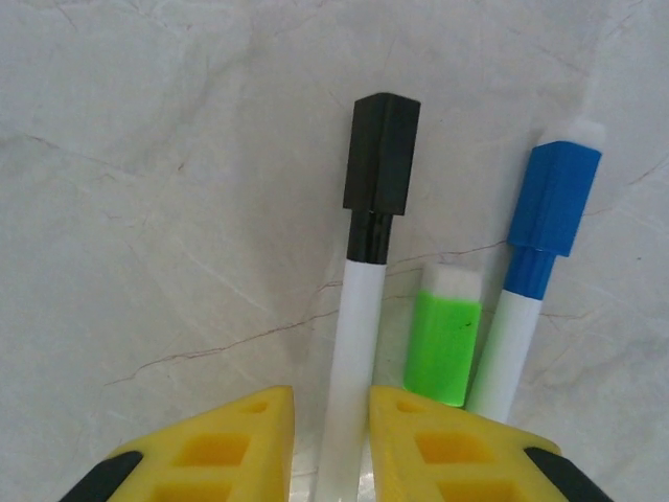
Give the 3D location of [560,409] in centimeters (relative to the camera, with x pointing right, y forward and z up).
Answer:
(6.0, 10.5, -4.1)

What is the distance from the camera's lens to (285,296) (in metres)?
0.096

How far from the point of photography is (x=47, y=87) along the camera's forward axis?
0.088 metres

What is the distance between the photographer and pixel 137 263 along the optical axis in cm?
9.2

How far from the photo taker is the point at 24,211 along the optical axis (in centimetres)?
8.9

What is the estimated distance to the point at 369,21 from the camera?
0.094 metres

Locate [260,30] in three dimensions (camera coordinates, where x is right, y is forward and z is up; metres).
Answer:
(-0.015, 0.092, 0.050)

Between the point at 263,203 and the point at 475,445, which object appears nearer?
the point at 475,445

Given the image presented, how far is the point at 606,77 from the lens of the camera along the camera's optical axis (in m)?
0.101

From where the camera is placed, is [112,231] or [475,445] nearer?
[475,445]

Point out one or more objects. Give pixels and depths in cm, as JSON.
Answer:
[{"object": "black-capped pen", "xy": [350, 356], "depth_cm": 8.8}]

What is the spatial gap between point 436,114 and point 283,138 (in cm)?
3.7

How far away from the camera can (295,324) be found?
0.097 m

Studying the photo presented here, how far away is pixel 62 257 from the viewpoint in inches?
3.57

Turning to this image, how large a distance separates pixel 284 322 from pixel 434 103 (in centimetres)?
6.3

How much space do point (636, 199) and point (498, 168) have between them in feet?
0.125

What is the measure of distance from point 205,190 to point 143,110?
2.2 cm
